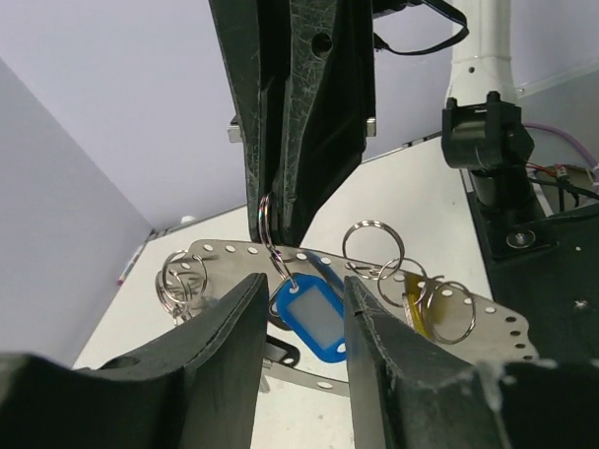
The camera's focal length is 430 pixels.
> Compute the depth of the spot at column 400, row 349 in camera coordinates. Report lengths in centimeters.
About 8.2cm.
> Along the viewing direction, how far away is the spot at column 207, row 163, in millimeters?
The camera is 940mm from the spot at column 207, row 163.
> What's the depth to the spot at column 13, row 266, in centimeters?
About 76.1cm from the camera.
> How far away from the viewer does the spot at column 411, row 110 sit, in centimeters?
79.1cm from the camera.
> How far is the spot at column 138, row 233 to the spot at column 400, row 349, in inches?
roughly 41.3in
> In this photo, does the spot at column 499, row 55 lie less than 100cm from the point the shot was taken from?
Yes
